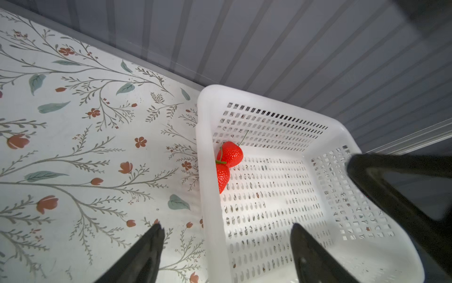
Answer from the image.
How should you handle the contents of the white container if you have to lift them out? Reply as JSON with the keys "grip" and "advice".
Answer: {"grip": "gentle", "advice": "Lower the fingers inside the container without hitting its wall, then close lightly on one item at a time so it isn't squashed."}
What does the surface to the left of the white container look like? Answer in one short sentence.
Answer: It is a pale surface printed with leafy branches and small reddish-orange flowers.
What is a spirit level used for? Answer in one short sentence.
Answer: It is used to check whether a surface is perfectly horizontal or vertical.
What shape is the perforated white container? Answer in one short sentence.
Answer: It is a rectangular, open-topped basket with rounded corners.
After going 7.6 centimetres forward, am I still short of the floral table cover located at column 73, row 147?
Answer: Yes.
Is the floral table cover located at column 73, row 147 sitting left or right of the fingertips?
Answer: Left.
